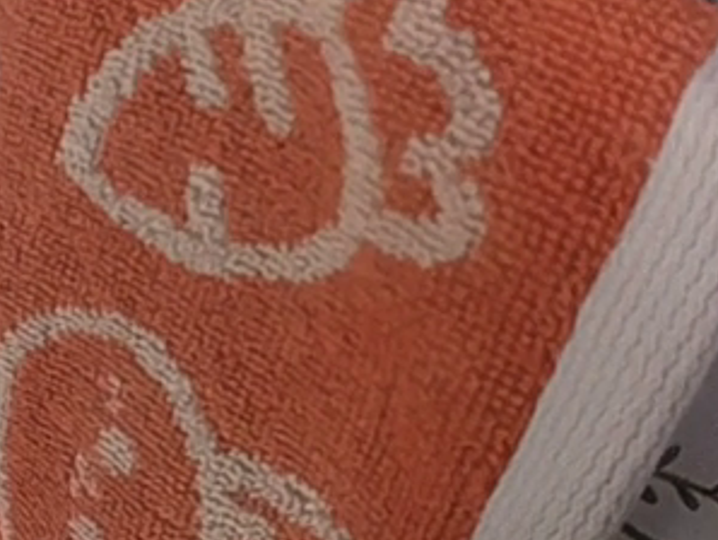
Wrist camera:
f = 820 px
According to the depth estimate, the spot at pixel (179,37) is 0.096 metres from the camera.
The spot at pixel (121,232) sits 0.104 metres from the camera.
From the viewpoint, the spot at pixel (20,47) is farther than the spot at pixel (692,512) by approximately 0.020 metres.
